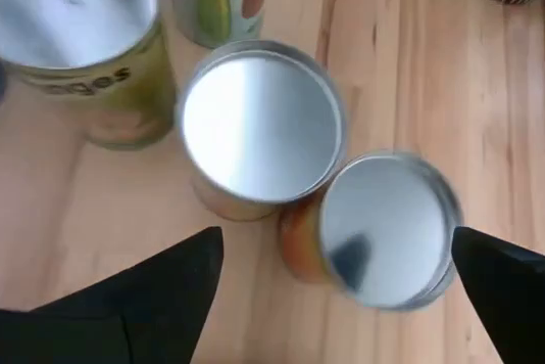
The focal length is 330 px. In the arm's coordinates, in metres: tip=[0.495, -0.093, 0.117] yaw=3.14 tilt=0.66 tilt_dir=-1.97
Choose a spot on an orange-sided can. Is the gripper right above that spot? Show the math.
Orange-sided can: at (382, 240)
Spot straight below the gripper: (320, 243)
Error right in the image ~ 0.028 m
Error up in the image ~ 0.002 m
Image right, in the arm's axes = (cos(yaw), sin(yaw)) = (cos(3.14), sin(3.14)) = (-1.000, 0.002)
Image up, in the arm's axes = (-sin(yaw), cos(yaw)) = (-0.002, -1.000)
Move = error right * image right + error up * image up = 0.028 * (-1.000, 0.002) + 0.002 * (-0.002, -1.000) = (-0.028, -0.002) m
New position = tip + move = (0.495, -0.093) + (-0.028, -0.002) = (0.467, -0.095) m
Distance to move = sqrt((-0.028)**2 + (-0.002)**2) = 0.028 m
Lined up (within 0.02 m)? 0.028 >= 0.02, so no
